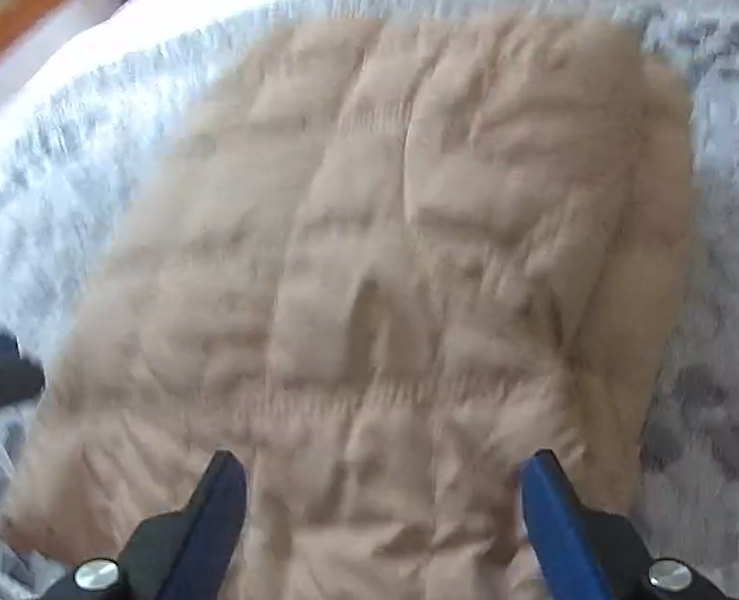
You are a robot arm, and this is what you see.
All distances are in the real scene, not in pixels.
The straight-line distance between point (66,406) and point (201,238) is 8 cm.
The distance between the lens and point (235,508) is 11 cm.
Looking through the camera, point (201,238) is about 21 cm away.
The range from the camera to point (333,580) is 12 cm.
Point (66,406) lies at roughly 19 cm from the camera.
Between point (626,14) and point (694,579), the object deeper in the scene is point (626,14).
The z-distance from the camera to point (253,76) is 28 cm.
